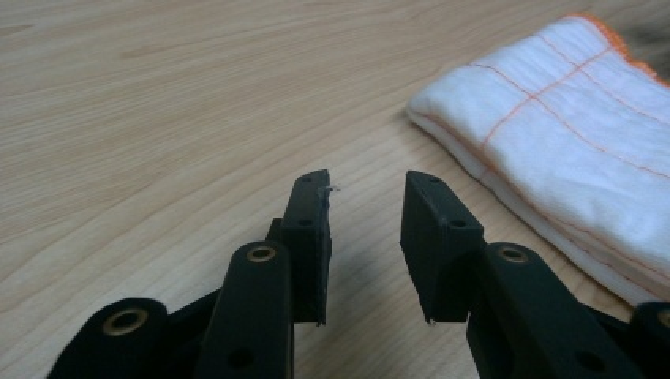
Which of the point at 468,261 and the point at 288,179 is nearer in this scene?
the point at 468,261

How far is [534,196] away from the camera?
12.5 centimetres

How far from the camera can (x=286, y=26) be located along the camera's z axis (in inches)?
8.35

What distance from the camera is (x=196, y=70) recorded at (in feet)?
0.600

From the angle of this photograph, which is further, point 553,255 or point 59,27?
point 59,27

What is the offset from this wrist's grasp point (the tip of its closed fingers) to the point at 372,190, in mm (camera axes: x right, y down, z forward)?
(6, -7, 30)

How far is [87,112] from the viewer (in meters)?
0.160

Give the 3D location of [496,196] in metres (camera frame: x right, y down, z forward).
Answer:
(0.069, 0.003, 0.146)

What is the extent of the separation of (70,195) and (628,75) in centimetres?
26.0

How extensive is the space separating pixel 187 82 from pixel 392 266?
138 mm

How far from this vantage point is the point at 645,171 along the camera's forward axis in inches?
5.02

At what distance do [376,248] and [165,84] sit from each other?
13.6cm

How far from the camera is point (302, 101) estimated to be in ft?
0.568

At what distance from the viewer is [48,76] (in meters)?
0.173

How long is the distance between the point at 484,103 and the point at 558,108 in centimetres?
3.4

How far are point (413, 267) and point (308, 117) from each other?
0.331 ft

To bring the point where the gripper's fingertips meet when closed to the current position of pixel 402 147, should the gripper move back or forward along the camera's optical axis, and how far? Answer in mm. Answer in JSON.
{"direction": "forward", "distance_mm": 46}

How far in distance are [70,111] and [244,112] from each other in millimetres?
81

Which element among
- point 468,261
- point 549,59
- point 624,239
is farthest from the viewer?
point 549,59

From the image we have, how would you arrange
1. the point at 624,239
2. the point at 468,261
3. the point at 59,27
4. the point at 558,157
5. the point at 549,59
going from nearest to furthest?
the point at 468,261
the point at 624,239
the point at 558,157
the point at 549,59
the point at 59,27

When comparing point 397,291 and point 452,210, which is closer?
point 452,210

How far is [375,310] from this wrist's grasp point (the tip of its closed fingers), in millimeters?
33

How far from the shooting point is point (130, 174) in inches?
5.57

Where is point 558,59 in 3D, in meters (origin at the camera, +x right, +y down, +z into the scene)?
(0.109, -0.064, 0.167)

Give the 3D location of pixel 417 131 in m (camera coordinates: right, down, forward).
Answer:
(0.040, -0.028, 0.165)

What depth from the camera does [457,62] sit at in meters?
0.201

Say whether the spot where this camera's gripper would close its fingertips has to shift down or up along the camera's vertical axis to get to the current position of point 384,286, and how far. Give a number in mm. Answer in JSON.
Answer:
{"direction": "down", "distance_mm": 27}
